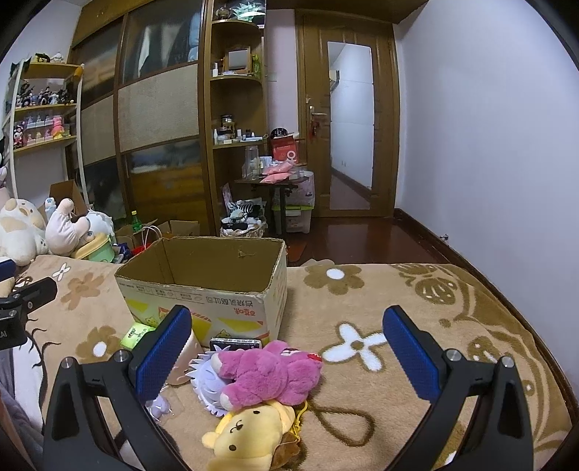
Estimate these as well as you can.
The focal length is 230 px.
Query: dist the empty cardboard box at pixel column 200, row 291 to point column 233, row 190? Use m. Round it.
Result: 1.4 m
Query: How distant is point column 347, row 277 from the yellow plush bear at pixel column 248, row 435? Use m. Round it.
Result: 0.3 m
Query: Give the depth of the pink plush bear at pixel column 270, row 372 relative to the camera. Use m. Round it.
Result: 0.2 m
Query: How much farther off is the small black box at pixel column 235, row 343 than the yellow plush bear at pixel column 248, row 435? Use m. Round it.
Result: 0.1 m
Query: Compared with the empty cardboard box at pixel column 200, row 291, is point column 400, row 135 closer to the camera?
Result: no
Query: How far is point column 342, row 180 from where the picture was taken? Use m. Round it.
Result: 2.0 m
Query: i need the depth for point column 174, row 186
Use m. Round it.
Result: 1.4 m
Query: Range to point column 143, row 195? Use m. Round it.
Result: 1.4 m
